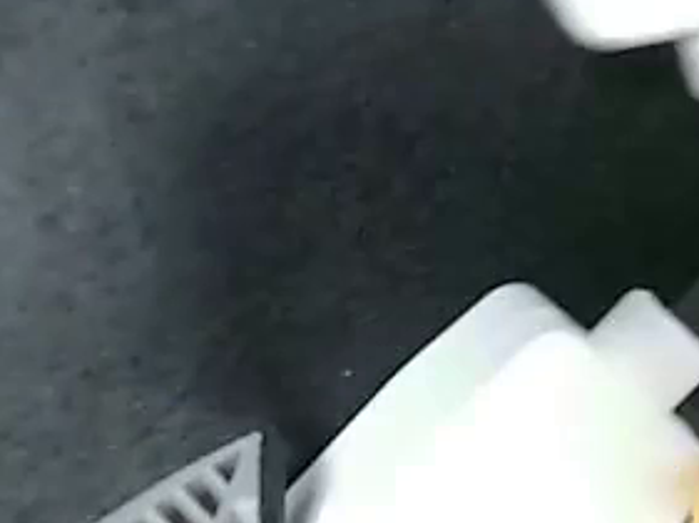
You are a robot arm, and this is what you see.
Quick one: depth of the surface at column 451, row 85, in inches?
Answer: around 4.5 inches
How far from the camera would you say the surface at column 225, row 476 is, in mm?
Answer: around 121 millimeters
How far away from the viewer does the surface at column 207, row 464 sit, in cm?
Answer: around 11.9 centimeters
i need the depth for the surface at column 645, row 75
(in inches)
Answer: around 4.6 inches
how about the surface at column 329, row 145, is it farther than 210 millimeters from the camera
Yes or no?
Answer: no
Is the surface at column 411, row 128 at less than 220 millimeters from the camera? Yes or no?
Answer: yes
